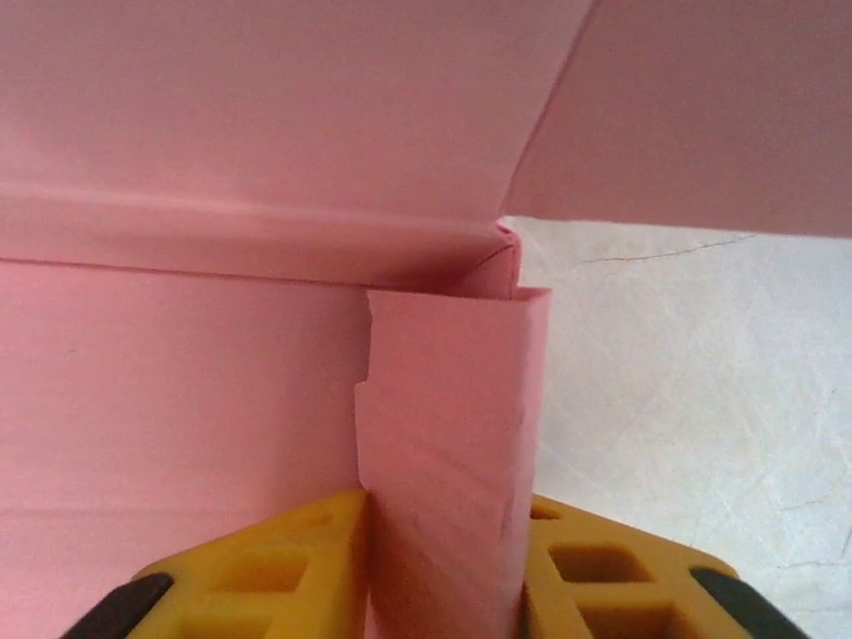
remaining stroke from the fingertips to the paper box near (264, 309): 22 mm
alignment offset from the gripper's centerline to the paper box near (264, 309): Left: 31 mm, up: 30 mm
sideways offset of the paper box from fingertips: Left: 31 mm
